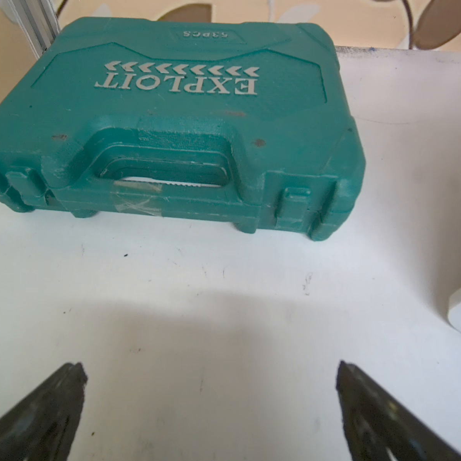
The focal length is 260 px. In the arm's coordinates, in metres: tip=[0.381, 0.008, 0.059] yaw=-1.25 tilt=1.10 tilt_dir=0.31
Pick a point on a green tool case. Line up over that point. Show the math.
Green tool case: pixel (168, 119)
Where the gripper would land: (208, 392)
Offset right in the image: about -0.025 m
Offset up in the image: about 0.136 m
Image right, in the arm's axes = (cos(yaw), sin(yaw)) = (cos(-1.25), sin(-1.25)) = (0.315, -0.949)
Image up, in the arm's axes = (-sin(yaw), cos(yaw)) = (0.949, 0.315)
Move = offset right * image right + offset up * image up = -0.025 * (0.315, -0.949) + 0.136 * (0.949, 0.315) = (0.121, 0.067) m
Target = tip + move = (0.381, 0.008) + (0.121, 0.067) = (0.502, 0.075) m
Length of the move = sqrt(0.121^2 + 0.067^2) = 0.138 m
Lined up to begin with (within 0.02 m)? 0.138 >= 0.02, so no
